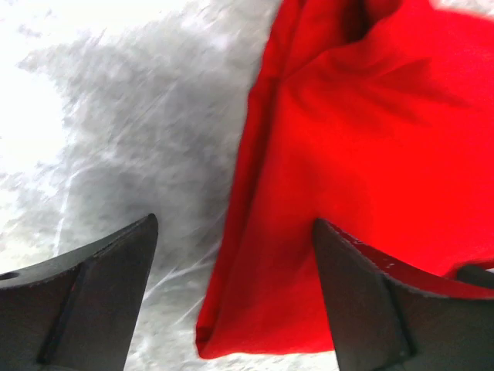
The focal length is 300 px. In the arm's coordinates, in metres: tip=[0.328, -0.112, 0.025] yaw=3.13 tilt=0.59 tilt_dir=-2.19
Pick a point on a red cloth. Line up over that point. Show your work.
Red cloth: pixel (369, 131)
Going straight down, the gripper lands at: (228, 215)
Error right in the picture ~ 0.072 m
Error up in the picture ~ 0.042 m
Picture right, in the arm's axes = (cos(yaw), sin(yaw)) = (cos(3.13), sin(3.13)) = (-1.000, 0.012)
Picture up, in the arm's axes = (-sin(yaw), cos(yaw)) = (-0.012, -1.000)
Move = error right * picture right + error up * picture up = 0.072 * (-1.000, 0.012) + 0.042 * (-0.012, -1.000) = (-0.073, -0.041) m
Goal = tip + move = (0.328, -0.112) + (-0.073, -0.041) = (0.255, -0.153) m
Distance to move = sqrt((-0.073)**2 + (-0.041)**2) = 0.084 m
Already lined up (within 0.02 m)? 0.084 >= 0.02, so no
